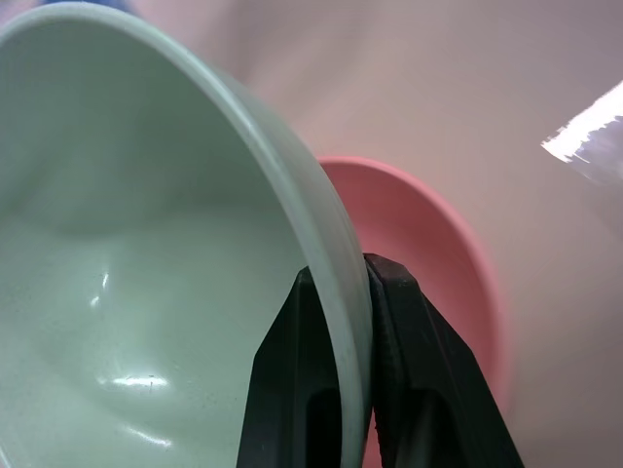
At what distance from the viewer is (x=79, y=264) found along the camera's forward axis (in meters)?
0.147

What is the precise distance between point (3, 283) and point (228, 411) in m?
0.097

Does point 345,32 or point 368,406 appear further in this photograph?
point 345,32

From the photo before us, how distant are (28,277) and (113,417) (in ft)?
0.205

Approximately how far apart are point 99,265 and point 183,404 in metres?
0.062

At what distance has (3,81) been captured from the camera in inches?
3.43

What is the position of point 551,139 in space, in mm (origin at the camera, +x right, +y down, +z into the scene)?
(104, -42, 165)

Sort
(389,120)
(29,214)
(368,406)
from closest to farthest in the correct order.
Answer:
(368,406) < (29,214) < (389,120)

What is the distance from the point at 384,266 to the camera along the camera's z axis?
81 millimetres

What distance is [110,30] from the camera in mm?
69

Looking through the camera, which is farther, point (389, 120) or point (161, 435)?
point (389, 120)

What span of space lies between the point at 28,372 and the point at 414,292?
0.154 metres

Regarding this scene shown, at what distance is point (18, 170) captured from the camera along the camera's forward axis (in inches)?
4.75

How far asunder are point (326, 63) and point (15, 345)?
20.8 centimetres

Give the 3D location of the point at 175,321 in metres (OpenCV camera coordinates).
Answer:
(-0.050, 0.032, 0.141)

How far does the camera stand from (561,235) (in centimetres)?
15.6

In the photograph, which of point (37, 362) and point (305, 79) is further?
point (305, 79)

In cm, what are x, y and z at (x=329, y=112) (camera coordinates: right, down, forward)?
(1.0, -7.1, 22.2)

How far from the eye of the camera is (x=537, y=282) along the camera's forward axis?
0.505ft

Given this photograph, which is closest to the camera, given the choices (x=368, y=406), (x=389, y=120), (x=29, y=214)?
(x=368, y=406)

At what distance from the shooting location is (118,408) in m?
0.146

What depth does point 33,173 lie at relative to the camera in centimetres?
12.3

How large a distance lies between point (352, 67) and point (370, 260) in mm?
170
